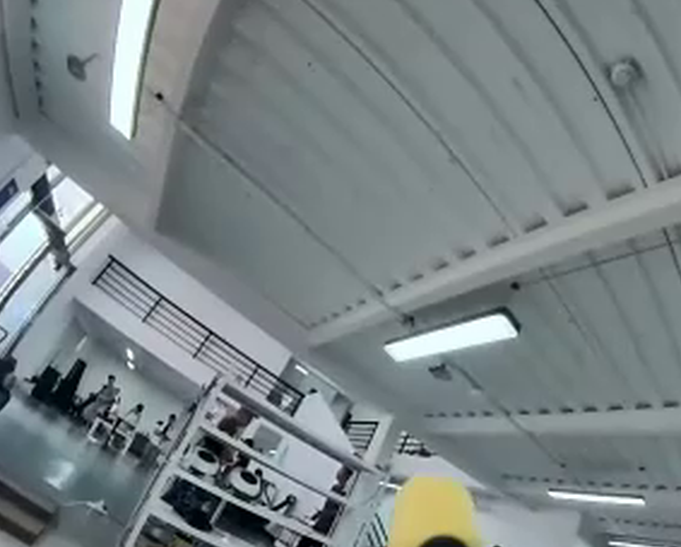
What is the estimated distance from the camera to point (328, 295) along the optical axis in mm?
3333

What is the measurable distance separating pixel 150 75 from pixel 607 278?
311.1 centimetres

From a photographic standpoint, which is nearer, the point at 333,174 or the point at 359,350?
the point at 333,174

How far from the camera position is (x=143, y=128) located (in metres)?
2.830

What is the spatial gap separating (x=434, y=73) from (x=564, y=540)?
18.325 ft

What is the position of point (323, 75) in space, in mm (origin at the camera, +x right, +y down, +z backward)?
(-107, -999, -1839)

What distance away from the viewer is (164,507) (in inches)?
98.53

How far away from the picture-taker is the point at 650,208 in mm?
1213

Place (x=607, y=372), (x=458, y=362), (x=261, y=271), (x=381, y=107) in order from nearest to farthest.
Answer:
(x=381, y=107)
(x=607, y=372)
(x=458, y=362)
(x=261, y=271)

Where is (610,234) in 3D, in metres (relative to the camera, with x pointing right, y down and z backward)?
(1.181, -0.233, -1.383)

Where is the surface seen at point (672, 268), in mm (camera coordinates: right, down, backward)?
(1688, -126, -1437)

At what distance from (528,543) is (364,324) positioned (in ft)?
13.806

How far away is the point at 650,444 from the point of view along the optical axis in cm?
241.2

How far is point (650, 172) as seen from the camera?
1.252 m

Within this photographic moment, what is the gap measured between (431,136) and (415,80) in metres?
0.279

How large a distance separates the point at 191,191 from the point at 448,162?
223.7 cm

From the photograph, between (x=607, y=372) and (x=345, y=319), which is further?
(x=345, y=319)

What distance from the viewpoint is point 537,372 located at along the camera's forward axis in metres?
2.647

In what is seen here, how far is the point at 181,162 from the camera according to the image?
2.832 m

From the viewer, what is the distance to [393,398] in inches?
166.15

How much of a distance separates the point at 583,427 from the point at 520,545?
9.410 feet

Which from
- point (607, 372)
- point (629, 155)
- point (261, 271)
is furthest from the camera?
point (261, 271)
